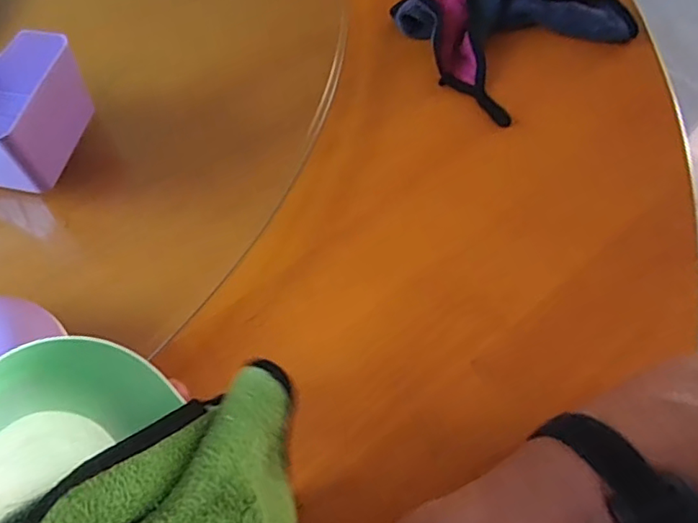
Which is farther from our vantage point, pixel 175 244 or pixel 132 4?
pixel 132 4

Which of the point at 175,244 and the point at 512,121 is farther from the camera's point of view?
the point at 512,121

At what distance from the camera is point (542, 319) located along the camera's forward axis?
1.192 feet

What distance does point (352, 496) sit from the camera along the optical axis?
0.311 m

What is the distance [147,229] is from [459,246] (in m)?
0.220

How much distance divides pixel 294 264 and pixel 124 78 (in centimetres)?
22.3

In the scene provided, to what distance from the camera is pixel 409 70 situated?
450mm

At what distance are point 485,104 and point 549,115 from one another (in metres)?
0.048

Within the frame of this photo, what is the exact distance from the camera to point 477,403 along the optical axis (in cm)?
33.1

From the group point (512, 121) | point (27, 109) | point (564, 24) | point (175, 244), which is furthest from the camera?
point (564, 24)

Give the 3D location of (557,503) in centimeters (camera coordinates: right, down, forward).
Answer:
(8.2, 9.5, 22.8)

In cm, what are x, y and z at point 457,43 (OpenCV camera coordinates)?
(8.9, -17.9, 44.7)

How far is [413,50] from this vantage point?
18.07 inches

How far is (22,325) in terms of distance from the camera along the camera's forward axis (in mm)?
282

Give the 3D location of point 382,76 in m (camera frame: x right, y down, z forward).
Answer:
(0.028, -0.154, 0.452)

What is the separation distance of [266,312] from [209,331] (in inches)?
1.49

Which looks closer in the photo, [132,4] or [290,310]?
[290,310]

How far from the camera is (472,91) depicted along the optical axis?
1.443 feet

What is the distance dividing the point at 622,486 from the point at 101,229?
1.112 ft

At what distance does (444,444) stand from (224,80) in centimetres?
32.3

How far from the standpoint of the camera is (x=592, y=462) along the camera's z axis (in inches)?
9.51

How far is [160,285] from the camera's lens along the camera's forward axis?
343mm

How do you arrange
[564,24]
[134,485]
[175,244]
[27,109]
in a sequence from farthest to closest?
[564,24]
[175,244]
[27,109]
[134,485]
